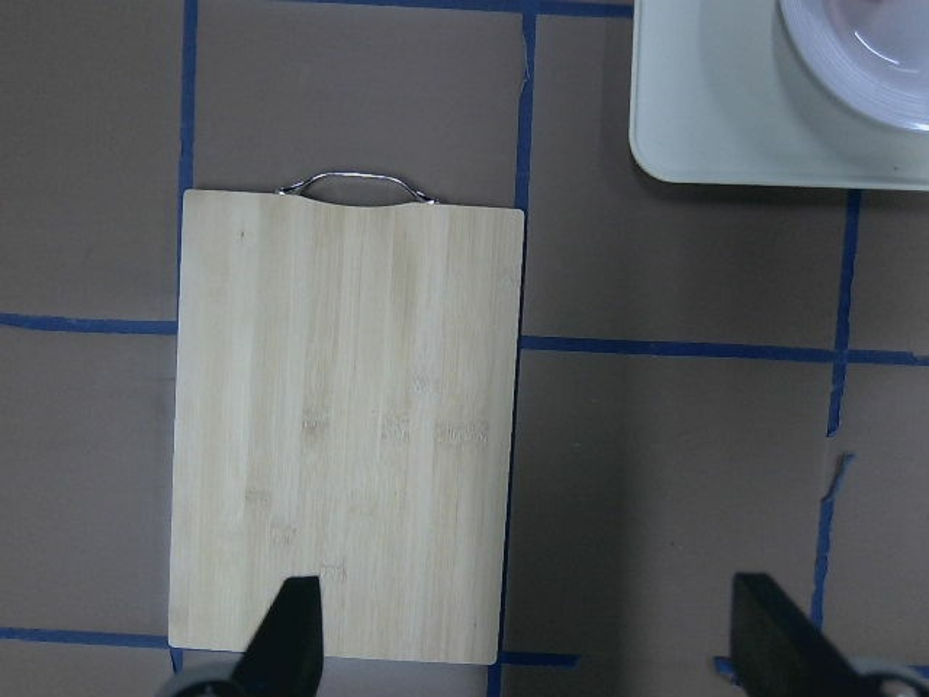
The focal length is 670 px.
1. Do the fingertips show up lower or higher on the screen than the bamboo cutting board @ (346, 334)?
Lower
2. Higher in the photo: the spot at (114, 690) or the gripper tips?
The gripper tips
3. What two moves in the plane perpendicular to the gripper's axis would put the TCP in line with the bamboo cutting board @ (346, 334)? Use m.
Left: 0.103 m / up: 0.032 m
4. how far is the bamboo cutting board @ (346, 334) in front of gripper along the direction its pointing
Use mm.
Approximately 329 mm
